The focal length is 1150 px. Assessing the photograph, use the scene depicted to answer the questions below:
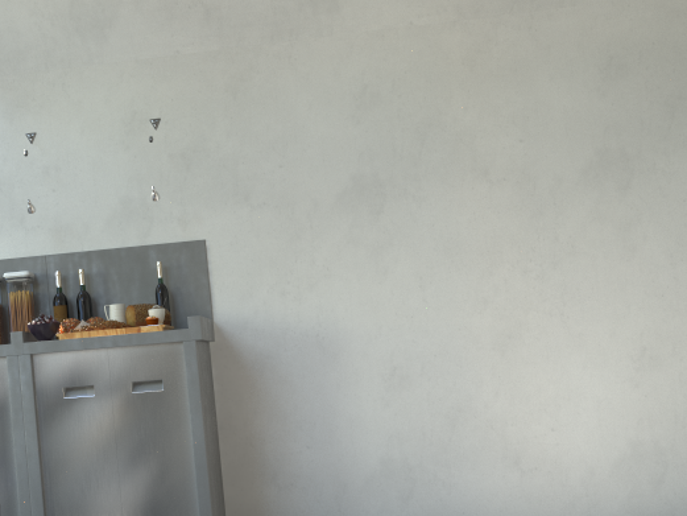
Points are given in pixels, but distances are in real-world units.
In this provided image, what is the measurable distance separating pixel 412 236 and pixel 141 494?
1710 millimetres

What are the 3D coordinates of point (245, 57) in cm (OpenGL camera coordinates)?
(-45, 94, -545)

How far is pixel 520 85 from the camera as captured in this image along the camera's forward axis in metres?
5.45

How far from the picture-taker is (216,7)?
5.30 m

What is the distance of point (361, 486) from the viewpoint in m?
5.28

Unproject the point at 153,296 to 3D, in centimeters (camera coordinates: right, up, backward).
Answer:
(-89, -18, -533)

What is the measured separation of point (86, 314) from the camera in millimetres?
5224

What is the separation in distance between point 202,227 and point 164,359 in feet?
2.72

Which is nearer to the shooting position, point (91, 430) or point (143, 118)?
point (91, 430)

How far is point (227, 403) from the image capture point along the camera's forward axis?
531 centimetres

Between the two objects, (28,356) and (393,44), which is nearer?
(28,356)

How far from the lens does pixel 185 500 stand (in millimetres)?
4727

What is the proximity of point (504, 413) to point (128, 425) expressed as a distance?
5.58 feet

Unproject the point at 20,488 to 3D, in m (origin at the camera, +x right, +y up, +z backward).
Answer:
(-1.37, -0.97, -4.69)

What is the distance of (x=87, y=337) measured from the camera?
15.7ft

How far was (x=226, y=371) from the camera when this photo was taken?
17.4 feet

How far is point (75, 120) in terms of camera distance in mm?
5409

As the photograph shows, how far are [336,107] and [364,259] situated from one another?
2.34ft

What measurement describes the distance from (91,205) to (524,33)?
2129 millimetres

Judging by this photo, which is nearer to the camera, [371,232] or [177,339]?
[177,339]

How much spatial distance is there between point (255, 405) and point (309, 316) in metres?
0.48
